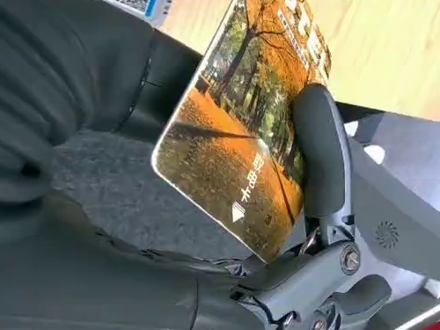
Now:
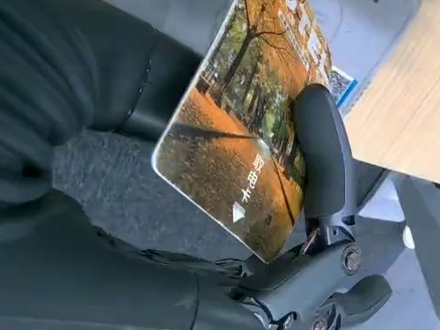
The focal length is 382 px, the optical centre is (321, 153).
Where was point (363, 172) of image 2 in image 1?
hidden
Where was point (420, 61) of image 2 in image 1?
out of view
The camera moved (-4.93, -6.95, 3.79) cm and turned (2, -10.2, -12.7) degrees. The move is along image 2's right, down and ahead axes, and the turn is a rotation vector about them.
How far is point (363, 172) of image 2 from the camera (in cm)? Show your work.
In image 1: hidden, so can't triangulate
Depth ≈ 143.4 cm
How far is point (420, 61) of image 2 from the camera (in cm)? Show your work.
In image 1: out of view, so can't triangulate
Depth ≈ 24.9 cm
